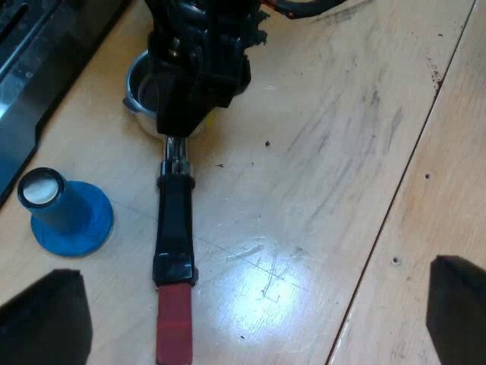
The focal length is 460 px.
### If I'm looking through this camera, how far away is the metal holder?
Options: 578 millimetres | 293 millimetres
293 millimetres

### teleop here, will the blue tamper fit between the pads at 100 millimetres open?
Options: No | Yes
Yes

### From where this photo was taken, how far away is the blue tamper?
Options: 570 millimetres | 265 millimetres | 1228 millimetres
265 millimetres

